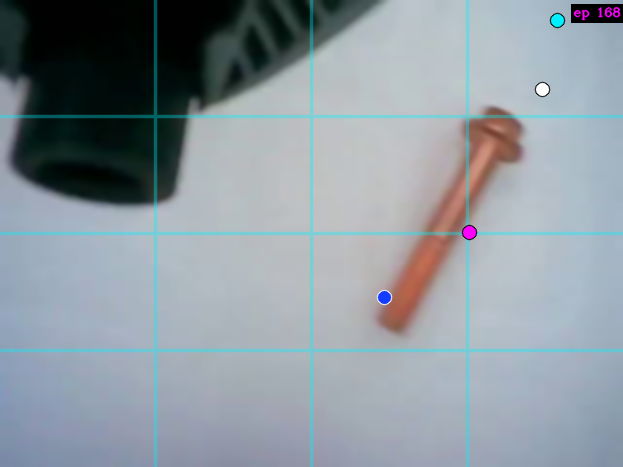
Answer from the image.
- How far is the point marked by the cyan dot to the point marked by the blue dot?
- 18.7 cm
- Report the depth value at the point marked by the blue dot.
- 27.3 cm
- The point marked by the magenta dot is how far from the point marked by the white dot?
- 9.1 cm
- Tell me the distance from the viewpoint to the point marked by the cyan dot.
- 24.9 cm
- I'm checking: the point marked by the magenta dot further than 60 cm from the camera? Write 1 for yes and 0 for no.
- 0
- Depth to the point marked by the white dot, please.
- 25.2 cm
